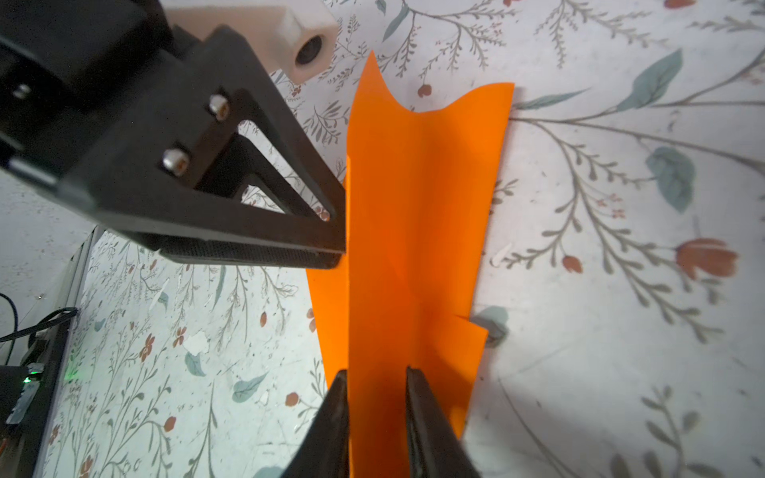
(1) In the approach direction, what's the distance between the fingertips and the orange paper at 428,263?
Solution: It's 3.2 centimetres.
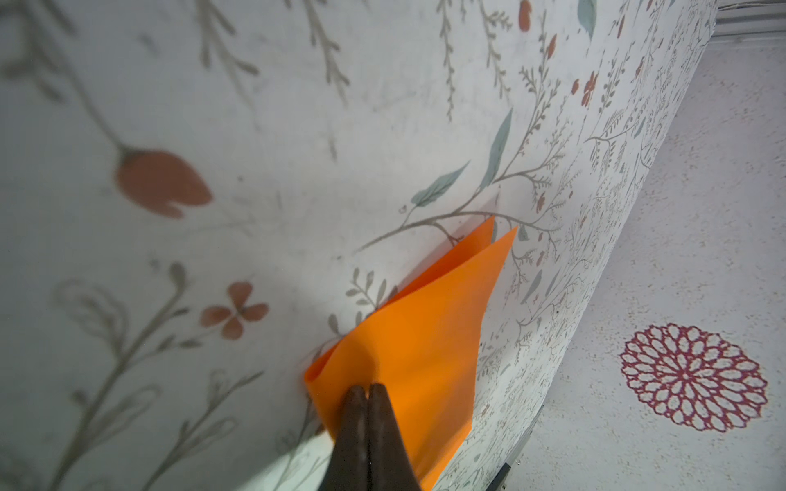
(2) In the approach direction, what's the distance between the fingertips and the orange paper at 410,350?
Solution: It's 1.8 centimetres.
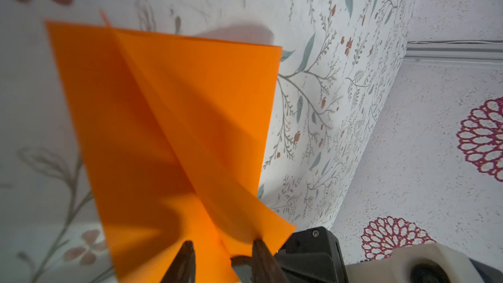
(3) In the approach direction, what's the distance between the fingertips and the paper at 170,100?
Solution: It's 1.1 centimetres.
